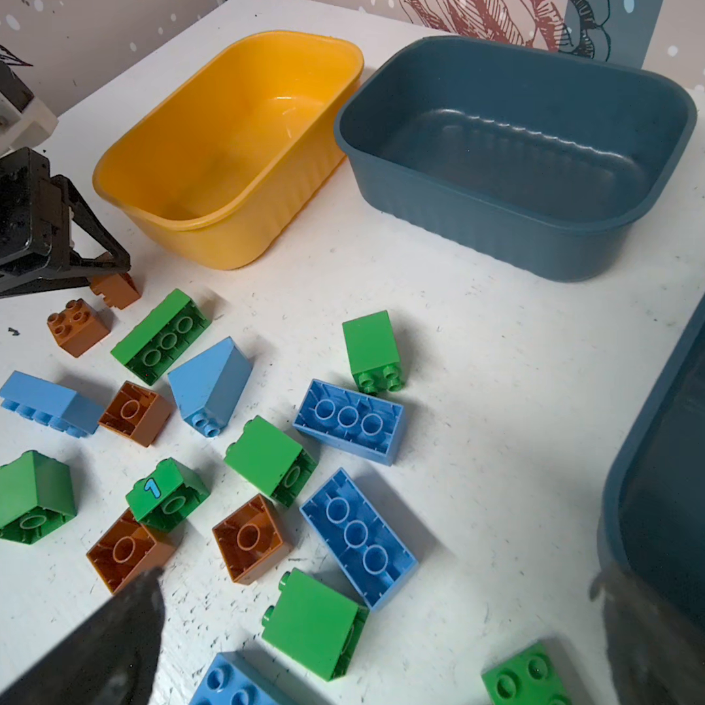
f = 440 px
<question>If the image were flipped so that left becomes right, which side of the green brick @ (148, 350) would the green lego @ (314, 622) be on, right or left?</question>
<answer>left</answer>
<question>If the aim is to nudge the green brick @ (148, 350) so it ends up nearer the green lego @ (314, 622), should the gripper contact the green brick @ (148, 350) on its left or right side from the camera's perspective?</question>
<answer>left</answer>
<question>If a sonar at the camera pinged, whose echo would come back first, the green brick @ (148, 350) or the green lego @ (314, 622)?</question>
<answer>the green lego</answer>
